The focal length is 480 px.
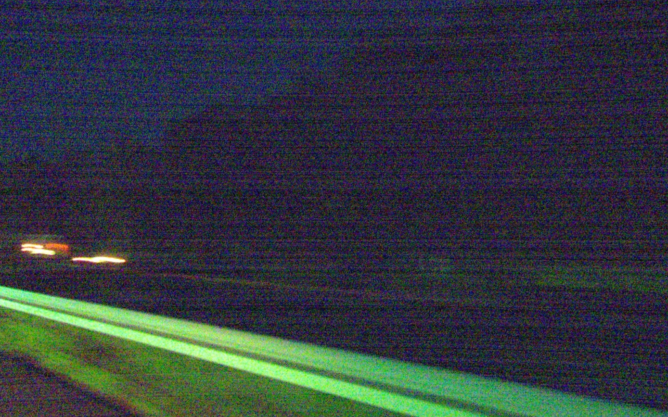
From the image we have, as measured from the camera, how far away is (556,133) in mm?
25319

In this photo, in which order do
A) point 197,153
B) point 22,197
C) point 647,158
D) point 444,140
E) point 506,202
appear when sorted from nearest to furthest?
point 647,158, point 506,202, point 444,140, point 197,153, point 22,197

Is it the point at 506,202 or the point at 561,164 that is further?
the point at 506,202

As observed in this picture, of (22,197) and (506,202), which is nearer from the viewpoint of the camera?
(506,202)

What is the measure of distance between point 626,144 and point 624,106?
2133 millimetres

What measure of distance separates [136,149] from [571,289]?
49.1 metres

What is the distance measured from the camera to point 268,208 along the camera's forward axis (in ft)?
122

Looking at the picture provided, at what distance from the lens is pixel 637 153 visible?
22188mm

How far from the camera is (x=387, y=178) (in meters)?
30.2

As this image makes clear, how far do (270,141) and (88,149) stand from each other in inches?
1365

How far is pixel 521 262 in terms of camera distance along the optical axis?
24.0 meters

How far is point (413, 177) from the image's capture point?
2962cm

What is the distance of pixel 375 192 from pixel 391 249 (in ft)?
14.9

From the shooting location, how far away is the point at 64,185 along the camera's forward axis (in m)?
61.6

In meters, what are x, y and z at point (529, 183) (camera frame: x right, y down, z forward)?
(9.23, -1.16, 23.42)

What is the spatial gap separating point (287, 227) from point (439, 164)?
41.4ft

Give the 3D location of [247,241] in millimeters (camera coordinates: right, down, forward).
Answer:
(-6931, 2569, 37608)

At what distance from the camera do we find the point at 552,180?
24.2m

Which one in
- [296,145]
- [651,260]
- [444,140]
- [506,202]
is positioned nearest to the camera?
[651,260]

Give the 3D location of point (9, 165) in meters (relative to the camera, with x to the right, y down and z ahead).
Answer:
(-52.32, -6.76, 74.79)

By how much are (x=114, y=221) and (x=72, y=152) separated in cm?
2076

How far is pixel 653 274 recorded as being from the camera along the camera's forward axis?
1855 centimetres

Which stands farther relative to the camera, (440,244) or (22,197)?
(22,197)
